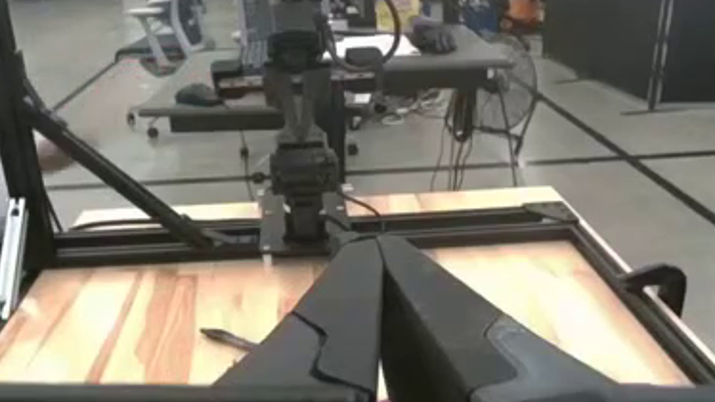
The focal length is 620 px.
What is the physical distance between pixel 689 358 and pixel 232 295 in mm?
489

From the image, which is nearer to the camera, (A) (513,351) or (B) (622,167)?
(A) (513,351)

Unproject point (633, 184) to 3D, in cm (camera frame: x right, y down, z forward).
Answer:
(125.6, -8.0, 292.6)

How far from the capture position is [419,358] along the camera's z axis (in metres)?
0.078

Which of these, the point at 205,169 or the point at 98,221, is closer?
the point at 98,221

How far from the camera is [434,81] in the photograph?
1.234 meters

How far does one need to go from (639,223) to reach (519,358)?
2784 mm

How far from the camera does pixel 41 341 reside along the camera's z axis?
2.214ft

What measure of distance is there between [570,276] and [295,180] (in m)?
0.359

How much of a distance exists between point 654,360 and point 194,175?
101.89 inches

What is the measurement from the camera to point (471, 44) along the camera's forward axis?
133.0cm

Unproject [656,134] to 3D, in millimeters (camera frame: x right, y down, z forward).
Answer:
(1610, -362, 3442)

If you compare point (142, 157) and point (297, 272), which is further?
point (142, 157)

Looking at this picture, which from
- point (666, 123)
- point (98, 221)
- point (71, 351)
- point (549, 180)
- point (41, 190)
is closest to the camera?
point (71, 351)

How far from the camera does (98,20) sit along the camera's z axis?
4.287 meters

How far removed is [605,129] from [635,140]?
0.221 meters

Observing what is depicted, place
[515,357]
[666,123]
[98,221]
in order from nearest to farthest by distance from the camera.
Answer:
[515,357], [98,221], [666,123]

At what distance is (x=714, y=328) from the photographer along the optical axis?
2017 mm

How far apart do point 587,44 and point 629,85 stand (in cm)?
51.7

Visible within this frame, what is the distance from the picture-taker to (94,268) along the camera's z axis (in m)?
0.808

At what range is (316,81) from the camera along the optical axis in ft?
2.182

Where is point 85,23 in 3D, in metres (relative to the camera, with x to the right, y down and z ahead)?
(-1.957, -1.266, 4.251)

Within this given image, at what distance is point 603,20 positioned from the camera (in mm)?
4120
